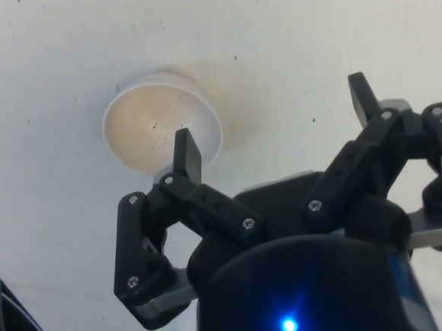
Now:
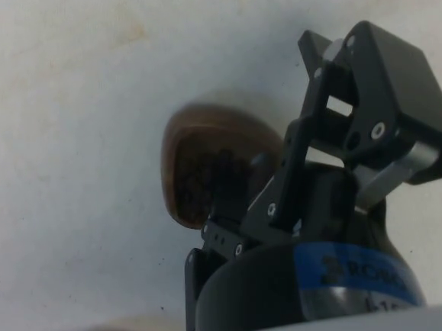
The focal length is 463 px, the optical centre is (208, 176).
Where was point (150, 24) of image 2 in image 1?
out of view
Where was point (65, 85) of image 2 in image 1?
out of view
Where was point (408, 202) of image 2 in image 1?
out of view
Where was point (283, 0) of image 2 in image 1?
out of view
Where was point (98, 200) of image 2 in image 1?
out of view
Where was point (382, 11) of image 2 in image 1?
out of view
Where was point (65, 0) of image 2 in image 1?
out of view
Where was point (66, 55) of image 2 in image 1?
out of view
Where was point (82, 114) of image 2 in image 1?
out of view
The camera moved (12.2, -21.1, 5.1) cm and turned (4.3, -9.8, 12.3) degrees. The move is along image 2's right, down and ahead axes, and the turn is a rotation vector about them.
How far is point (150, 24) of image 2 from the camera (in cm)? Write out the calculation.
Match in image 1: out of view, so can't triangulate
Estimated depth: about 24.8 cm
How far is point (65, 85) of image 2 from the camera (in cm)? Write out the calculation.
Match in image 1: out of view, so can't triangulate
Estimated depth: about 27.2 cm
